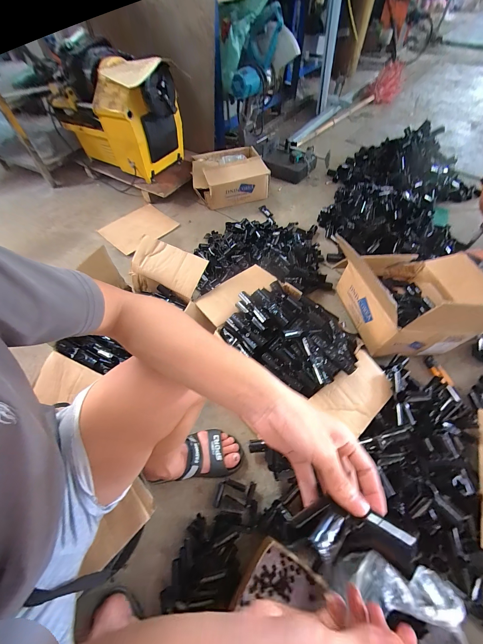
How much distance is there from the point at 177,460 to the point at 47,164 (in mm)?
1935

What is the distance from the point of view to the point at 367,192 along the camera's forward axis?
1.106m

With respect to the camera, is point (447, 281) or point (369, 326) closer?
point (369, 326)

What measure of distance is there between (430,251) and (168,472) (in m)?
1.226

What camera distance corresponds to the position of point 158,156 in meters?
1.275

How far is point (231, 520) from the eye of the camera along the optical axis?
23.03 inches

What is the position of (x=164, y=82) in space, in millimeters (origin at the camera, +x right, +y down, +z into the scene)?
(-344, -1063, 1104)

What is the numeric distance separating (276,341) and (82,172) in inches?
64.45

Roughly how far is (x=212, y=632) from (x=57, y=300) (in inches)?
14.04

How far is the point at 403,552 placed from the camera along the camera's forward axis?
0.206 meters

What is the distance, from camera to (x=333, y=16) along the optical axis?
3.732 feet

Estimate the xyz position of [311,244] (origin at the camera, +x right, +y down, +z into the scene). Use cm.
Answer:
(29.1, -32.4, 103.7)

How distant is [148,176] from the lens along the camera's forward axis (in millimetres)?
1288

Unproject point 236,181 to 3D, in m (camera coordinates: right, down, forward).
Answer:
(-0.025, -0.658, 1.160)

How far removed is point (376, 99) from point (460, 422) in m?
2.501

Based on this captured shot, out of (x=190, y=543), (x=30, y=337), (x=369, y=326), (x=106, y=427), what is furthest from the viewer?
(x=369, y=326)

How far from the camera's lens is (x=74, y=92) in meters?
1.141

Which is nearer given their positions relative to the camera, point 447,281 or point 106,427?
point 106,427

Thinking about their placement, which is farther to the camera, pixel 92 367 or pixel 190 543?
pixel 92 367

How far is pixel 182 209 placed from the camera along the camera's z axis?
4.408 ft

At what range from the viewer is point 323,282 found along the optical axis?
94.5 cm

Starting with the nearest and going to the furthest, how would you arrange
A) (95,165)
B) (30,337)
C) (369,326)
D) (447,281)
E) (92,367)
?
(30,337) → (92,367) → (369,326) → (447,281) → (95,165)

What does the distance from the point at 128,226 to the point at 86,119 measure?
1.805 ft
